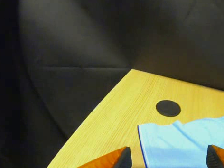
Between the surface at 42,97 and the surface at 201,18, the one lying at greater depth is the surface at 42,97.
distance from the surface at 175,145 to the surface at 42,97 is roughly 49 centimeters
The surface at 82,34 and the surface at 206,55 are 30 centimeters apart.
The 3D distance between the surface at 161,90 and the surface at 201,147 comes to 16 centimeters.
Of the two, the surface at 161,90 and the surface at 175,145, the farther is the surface at 161,90.
